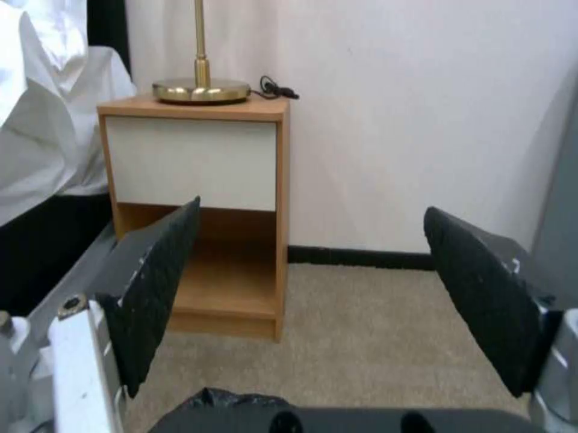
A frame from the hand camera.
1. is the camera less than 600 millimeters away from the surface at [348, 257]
No.
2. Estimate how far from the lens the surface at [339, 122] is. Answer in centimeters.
Estimated at 91.6 centimeters.
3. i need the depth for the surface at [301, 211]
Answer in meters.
It's roughly 1.001 meters from the lens.
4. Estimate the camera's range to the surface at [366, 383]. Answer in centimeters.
Its depth is about 66.6 centimeters.
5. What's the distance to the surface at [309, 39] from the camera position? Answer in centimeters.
I'd say 85.9 centimeters.
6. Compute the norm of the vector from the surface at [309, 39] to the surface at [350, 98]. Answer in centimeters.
17.8 centimeters
